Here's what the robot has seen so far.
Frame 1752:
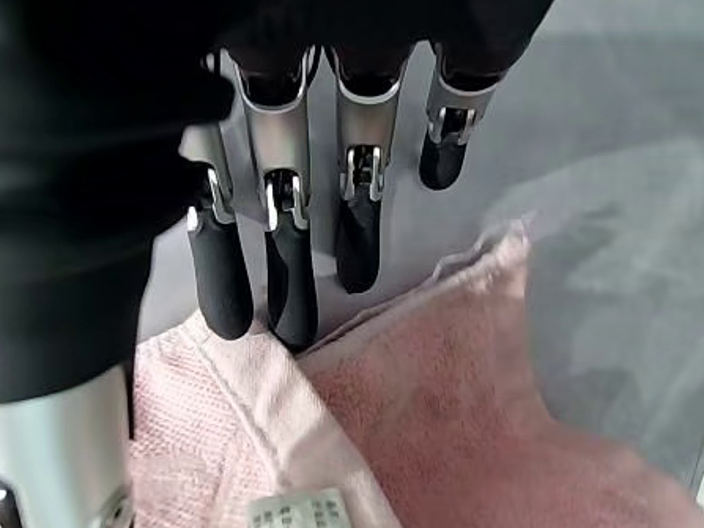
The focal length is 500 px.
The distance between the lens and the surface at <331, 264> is 17.5 cm.
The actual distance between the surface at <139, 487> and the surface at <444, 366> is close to 12.3 cm.
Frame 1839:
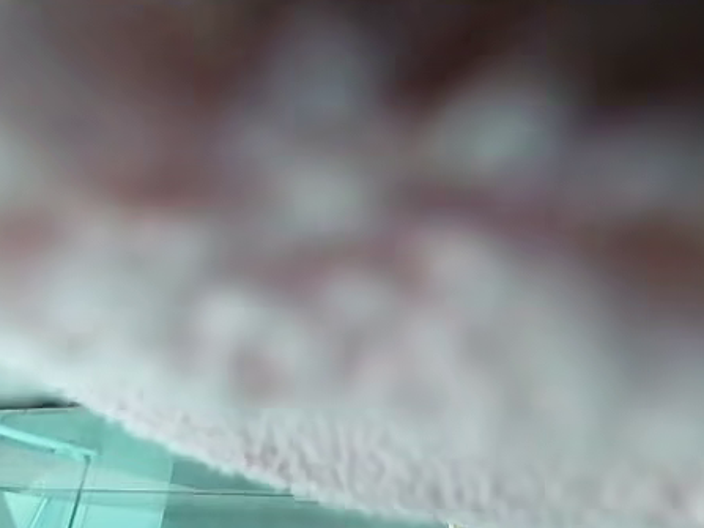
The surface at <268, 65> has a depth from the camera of 9.8 cm.
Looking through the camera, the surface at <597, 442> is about 9.8 cm away.
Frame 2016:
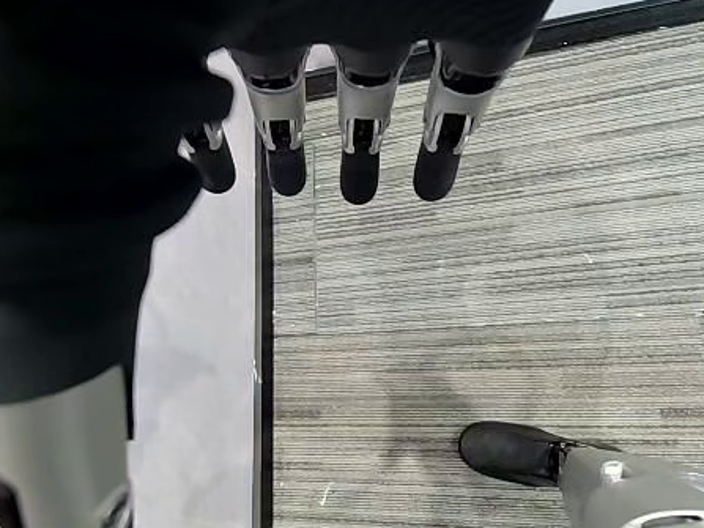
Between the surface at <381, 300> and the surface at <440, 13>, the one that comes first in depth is the surface at <440, 13>.
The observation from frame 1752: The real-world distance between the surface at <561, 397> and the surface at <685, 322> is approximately 9.4 cm.
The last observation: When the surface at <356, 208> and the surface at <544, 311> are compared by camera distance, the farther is the surface at <356, 208>.
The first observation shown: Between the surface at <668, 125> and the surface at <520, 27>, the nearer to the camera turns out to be the surface at <520, 27>.
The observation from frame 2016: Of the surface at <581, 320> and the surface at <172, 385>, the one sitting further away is the surface at <581, 320>.
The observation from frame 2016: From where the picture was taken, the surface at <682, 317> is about 58.6 cm away.
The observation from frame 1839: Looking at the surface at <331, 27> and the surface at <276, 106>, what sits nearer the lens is the surface at <331, 27>.
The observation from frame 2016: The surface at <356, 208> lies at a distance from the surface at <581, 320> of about 32.5 cm.
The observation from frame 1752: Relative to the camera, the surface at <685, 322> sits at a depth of 29.4 cm.
